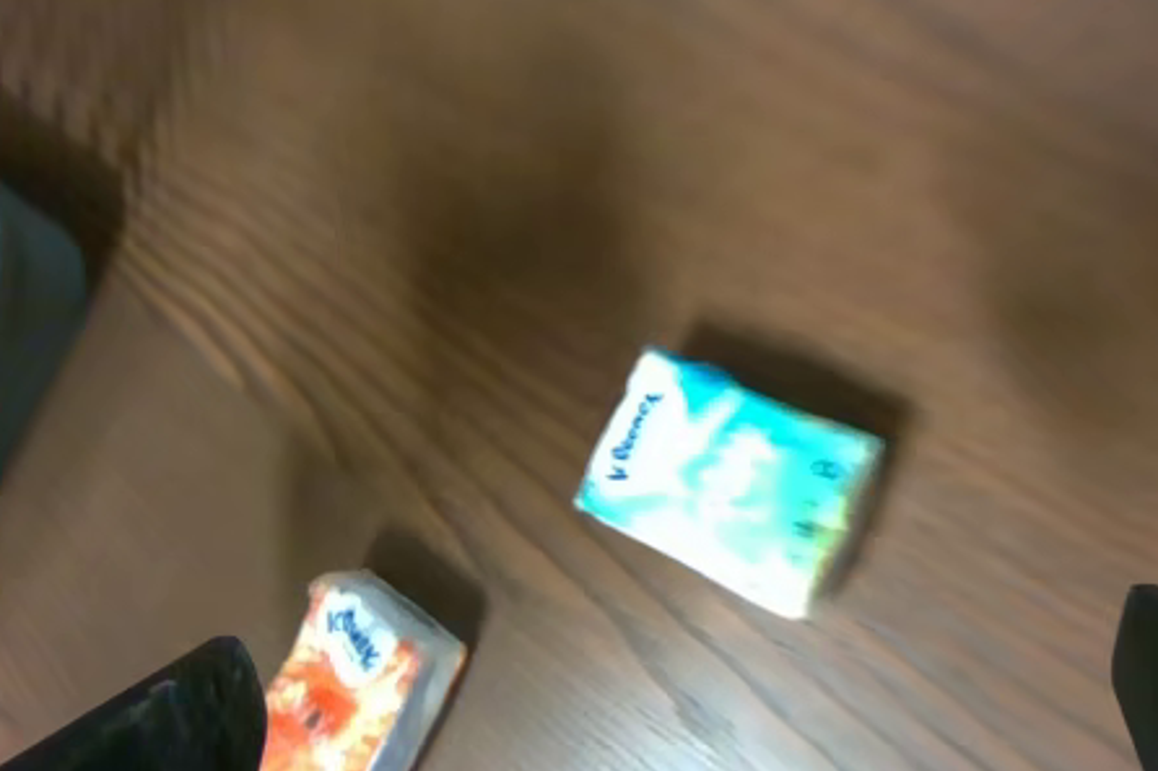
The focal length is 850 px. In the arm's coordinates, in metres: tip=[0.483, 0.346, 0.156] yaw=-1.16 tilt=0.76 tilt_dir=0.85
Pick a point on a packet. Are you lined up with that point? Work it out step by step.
Packet: at (728, 476)
Going straight down, the gripper lands at: (869, 628)
Error right in the image ≈ -0.029 m
Error up in the image ≈ 0.040 m
Image right, in the arm's axes = (cos(yaw), sin(yaw)) = (cos(-1.16), sin(-1.16)) = (0.399, -0.917)
Image up, in the arm's axes = (-sin(yaw), cos(yaw)) = (0.917, 0.399)
Move = error right × image right + error up × image up = -0.029 × (0.399, -0.917) + 0.040 × (0.917, 0.399) = (0.025, 0.043) m
Goal = tip + move = (0.483, 0.346) + (0.025, 0.043) = (0.508, 0.389) m
Length of the move = √(0.025² + 0.043²) = 0.050 m
Lined up (within 0.02 m)? 0.050 ≥ 0.02, so no
